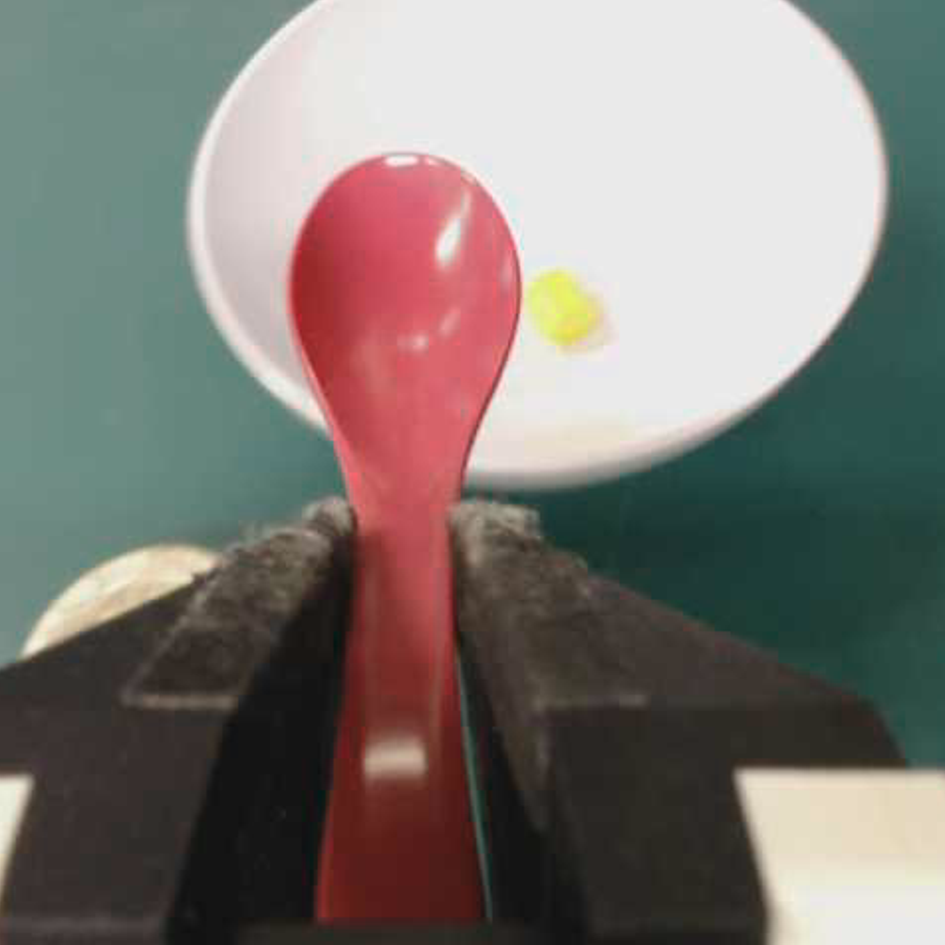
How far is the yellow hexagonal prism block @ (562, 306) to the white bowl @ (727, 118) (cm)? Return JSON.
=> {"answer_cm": 6.6}
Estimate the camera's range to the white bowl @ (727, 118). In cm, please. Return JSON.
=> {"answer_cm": 33.4}
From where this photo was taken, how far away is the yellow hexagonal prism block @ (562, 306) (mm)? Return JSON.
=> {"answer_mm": 329}
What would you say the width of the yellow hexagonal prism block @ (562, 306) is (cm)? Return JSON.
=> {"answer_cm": 2.0}
